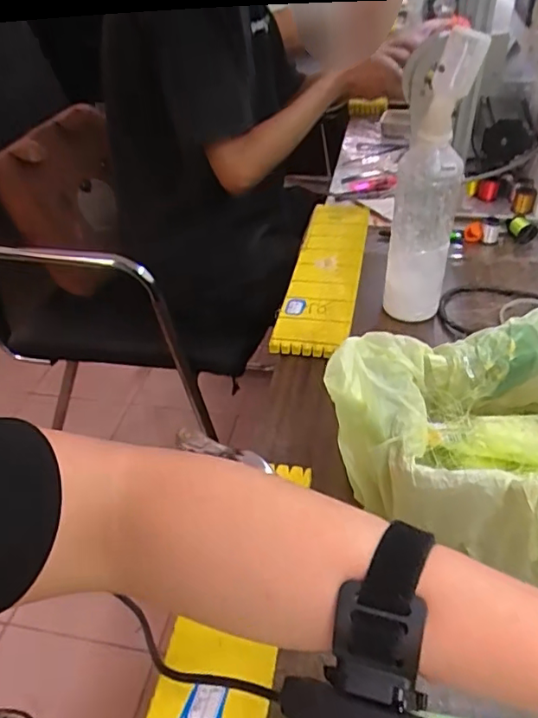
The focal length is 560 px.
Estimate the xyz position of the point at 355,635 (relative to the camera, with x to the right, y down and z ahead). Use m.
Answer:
(0.036, 0.113, 0.228)

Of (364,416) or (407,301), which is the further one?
(407,301)

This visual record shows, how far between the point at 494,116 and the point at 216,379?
0.669 metres

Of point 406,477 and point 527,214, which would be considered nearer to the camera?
point 406,477

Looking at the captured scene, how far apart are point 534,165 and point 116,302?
0.715 metres

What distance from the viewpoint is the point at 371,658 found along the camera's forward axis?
0.747 feet

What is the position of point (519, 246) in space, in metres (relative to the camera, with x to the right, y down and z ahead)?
(0.351, -0.157, 0.780)

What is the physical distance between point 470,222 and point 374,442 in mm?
531

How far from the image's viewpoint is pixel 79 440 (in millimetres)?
273

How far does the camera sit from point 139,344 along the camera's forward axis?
3.526 feet

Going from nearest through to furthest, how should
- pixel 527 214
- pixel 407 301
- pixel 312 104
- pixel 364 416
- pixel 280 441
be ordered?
pixel 364 416
pixel 280 441
pixel 407 301
pixel 527 214
pixel 312 104

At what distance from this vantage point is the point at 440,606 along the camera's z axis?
0.224 metres

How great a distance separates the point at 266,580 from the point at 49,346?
98.2 centimetres

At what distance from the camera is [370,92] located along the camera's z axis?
3.848 feet

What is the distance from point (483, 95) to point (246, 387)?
0.658m

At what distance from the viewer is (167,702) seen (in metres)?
0.312

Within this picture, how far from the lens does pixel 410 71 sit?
3.000ft

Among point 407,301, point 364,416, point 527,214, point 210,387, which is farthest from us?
point 210,387

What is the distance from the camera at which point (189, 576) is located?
268mm

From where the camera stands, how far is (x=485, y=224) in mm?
767

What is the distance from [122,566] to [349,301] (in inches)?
17.92

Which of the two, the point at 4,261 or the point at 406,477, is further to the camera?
the point at 4,261

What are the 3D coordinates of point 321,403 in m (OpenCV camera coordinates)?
(0.052, 0.044, 0.550)
